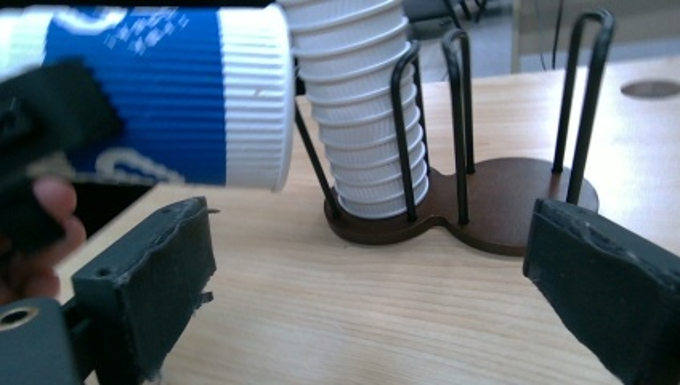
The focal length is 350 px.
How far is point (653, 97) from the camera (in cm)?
34.3
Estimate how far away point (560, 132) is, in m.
0.254
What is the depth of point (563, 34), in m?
1.281
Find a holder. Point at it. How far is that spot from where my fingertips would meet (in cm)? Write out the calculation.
Where the fingertips would meet: at (366, 212), depth ~ 11.2 cm
Holder: at (496, 186), depth ~ 27.3 cm
Forward = object depth - fingertip depth = 27.3 - 11.2 = 16.1 cm
Right of the fingertips ~ 11.5 cm
Down from the fingertips ~ -1.1 cm
Total distance = sqrt(forward**2 + right**2 + down**2) = sqrt(16.1**2 + 11.5**2 + (-1.1)**2) = 19.8 cm
